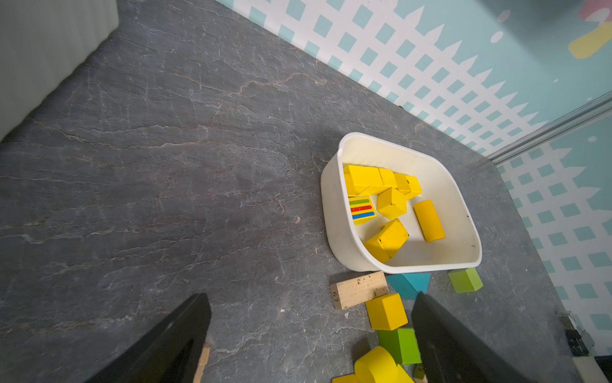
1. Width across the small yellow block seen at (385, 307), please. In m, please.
Approximately 0.040 metres
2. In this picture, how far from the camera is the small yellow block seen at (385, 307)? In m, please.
Approximately 0.230 metres
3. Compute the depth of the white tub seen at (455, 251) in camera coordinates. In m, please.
Approximately 0.322 metres
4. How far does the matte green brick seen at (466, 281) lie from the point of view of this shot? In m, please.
Approximately 0.328 metres
